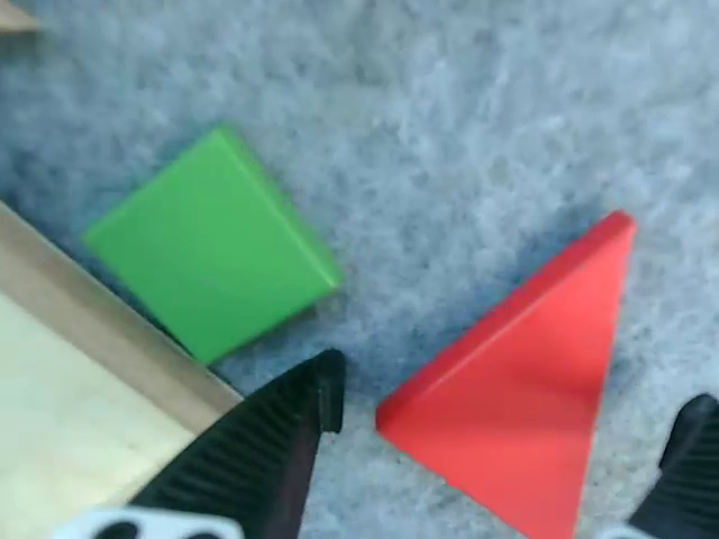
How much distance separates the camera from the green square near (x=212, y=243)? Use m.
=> Looks like 0.092 m.
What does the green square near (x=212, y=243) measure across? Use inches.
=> About 1.4 in across.
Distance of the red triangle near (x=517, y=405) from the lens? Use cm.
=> The red triangle near (x=517, y=405) sits about 10.7 cm away.
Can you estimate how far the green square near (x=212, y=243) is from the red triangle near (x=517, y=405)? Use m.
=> About 0.070 m, straight-line.
